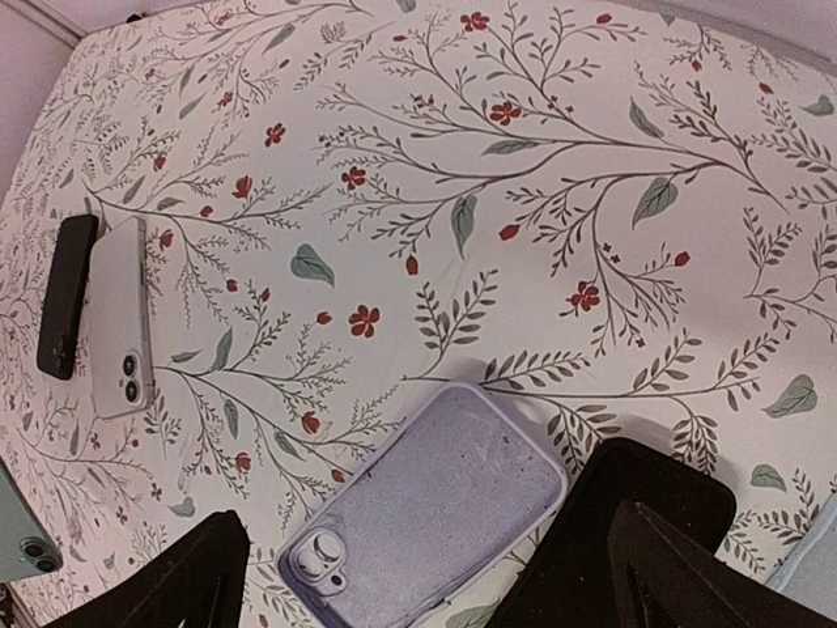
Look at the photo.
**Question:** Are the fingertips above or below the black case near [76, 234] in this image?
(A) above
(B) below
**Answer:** B

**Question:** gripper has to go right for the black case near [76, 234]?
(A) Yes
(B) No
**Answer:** B

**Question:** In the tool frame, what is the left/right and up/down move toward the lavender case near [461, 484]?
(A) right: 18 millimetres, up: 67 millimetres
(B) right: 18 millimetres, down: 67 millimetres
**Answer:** B

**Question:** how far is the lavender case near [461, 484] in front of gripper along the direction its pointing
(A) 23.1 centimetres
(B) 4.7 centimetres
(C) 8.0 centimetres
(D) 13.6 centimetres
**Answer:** C

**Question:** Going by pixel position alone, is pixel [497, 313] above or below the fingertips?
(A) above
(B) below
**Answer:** A

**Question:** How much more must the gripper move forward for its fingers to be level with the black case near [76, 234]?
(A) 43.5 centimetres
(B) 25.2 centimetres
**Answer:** B

